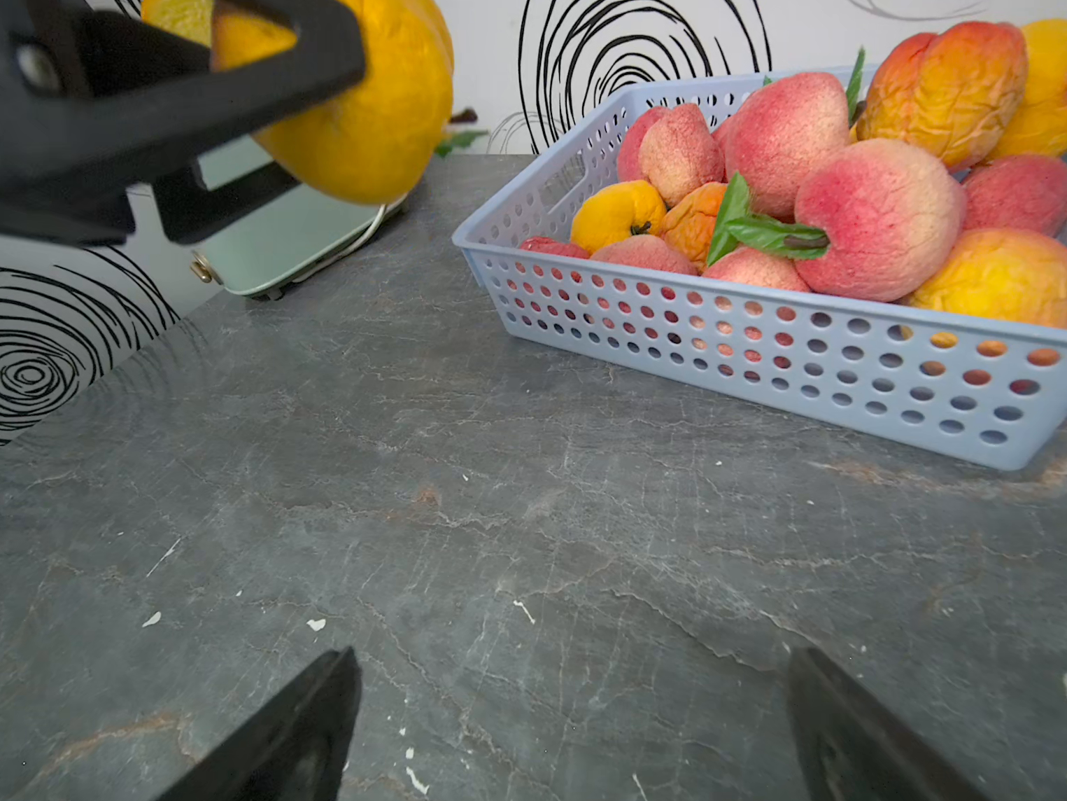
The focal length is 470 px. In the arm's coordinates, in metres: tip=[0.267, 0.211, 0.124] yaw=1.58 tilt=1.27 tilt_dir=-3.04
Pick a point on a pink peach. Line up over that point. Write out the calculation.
Pink peach: pixel (681, 152)
Going straight down, the gripper lands at: (657, 781)
Offset right in the picture: about 0.067 m
Offset up in the picture: about 0.317 m
Picture right, in the arm's axes = (cos(yaw), sin(yaw)) = (cos(1.58), sin(1.58)) = (-0.009, 1.000)
Picture up, in the arm's axes = (-sin(yaw), cos(yaw)) = (-1.000, -0.009)
Move = offset right * picture right + offset up * picture up = 0.067 * (-0.009, 1.000) + 0.317 * (-1.000, -0.009) = (-0.318, 0.064) m
New position = tip + move = (0.267, 0.211) + (-0.318, 0.064) = (-0.051, 0.275) m
Length of the move = sqrt((-0.318)^2 + 0.064^2) = 0.324 m
Lined up before moving (within 0.02 m)? 0.324 >= 0.02, so no
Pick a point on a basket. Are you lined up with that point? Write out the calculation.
Basket: pixel (849, 363)
Going straight down, the gripper lands at: (657, 781)
Offset right in the picture: about 0.112 m
Offset up in the picture: about 0.135 m
Picture right, in the arm's axes = (cos(yaw), sin(yaw)) = (cos(1.58), sin(1.58)) = (-0.009, 1.000)
Picture up, in the arm's axes = (-sin(yaw), cos(yaw)) = (-1.000, -0.009)
Move = offset right * picture right + offset up * picture up = 0.112 * (-0.009, 1.000) + 0.135 * (-1.000, -0.009) = (-0.136, 0.111) m
New position = tip + move = (0.267, 0.211) + (-0.136, 0.111) = (0.131, 0.322) m
Length of the move = sqrt((-0.136)^2 + 0.111^2) = 0.176 m
Lined up (within 0.02 m)? 0.176 >= 0.02, so no
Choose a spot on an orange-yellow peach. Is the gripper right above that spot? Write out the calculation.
Orange-yellow peach: pixel (947, 85)
Going straight down, the gripper lands at: (657, 781)
Offset right in the picture: about 0.186 m
Offset up in the picture: about 0.234 m
Picture right, in the arm's axes = (cos(yaw), sin(yaw)) = (cos(1.58), sin(1.58)) = (-0.009, 1.000)
Picture up, in the arm's axes = (-sin(yaw), cos(yaw)) = (-1.000, -0.009)
Move = offset right * picture right + offset up * picture up = 0.186 * (-0.009, 1.000) + 0.234 * (-1.000, -0.009) = (-0.236, 0.184) m
New position = tip + move = (0.267, 0.211) + (-0.236, 0.184) = (0.031, 0.395) m
Length of the move = sqrt((-0.236)^2 + 0.184^2) = 0.299 m
Lined up (within 0.02 m)? 0.299 >= 0.02, so no
